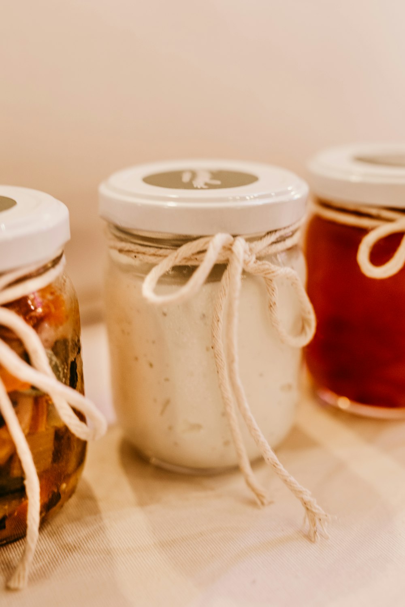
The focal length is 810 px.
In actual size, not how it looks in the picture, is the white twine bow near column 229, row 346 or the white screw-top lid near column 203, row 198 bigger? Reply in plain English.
In real life, the white twine bow.
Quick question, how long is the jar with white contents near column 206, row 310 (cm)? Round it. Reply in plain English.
I'd guess 10 centimeters.
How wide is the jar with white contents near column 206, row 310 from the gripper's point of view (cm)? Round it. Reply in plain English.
7 centimeters or so.
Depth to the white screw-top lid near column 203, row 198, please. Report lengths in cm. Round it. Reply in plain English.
About 25 centimeters from the camera.
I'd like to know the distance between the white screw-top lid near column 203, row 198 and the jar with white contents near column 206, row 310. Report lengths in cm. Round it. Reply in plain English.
The distance is about 4 centimeters.
